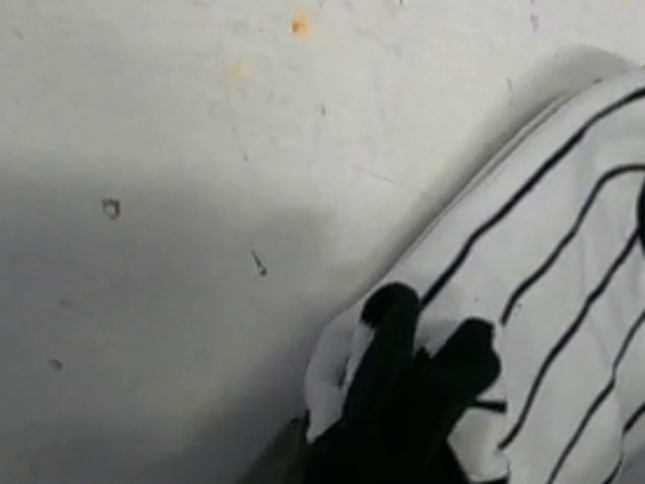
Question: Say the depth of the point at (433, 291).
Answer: ~160 mm

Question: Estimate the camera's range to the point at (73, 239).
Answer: ~129 mm

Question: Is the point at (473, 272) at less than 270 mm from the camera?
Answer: yes

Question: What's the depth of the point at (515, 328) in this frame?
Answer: ~169 mm

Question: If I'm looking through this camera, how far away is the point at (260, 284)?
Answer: ~148 mm

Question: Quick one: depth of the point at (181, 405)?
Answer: ~139 mm

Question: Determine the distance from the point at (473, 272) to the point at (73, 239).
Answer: ~70 mm

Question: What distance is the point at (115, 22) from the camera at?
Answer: ~133 mm

